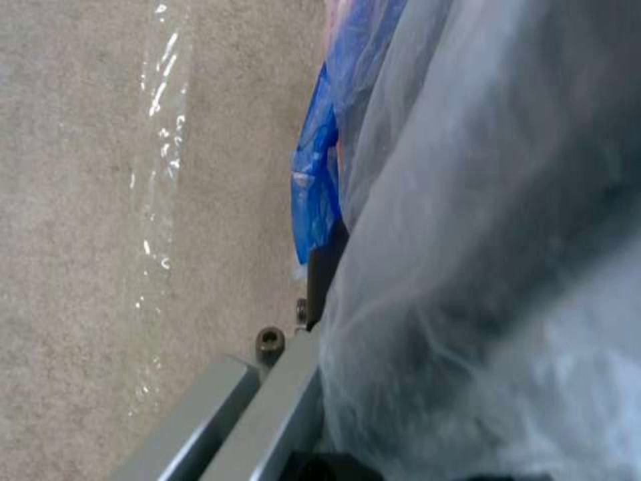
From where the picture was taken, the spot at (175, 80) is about 31.6 centimetres away.
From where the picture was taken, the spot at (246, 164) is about 34.1 centimetres away.
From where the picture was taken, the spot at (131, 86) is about 30.9 centimetres away.
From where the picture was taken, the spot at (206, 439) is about 7.1 centimetres away.
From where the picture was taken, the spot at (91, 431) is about 34.2 centimetres away.
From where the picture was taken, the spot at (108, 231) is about 32.1 centimetres away.
